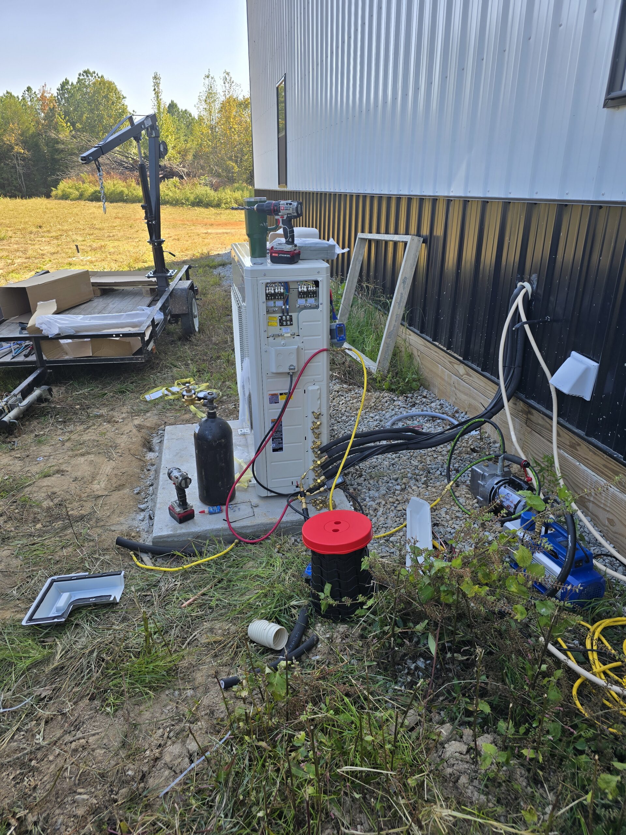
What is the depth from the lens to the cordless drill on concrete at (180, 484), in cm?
305.7
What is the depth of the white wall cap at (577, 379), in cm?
287.7
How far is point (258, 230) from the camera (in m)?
2.963
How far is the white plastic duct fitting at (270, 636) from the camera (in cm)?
220.7
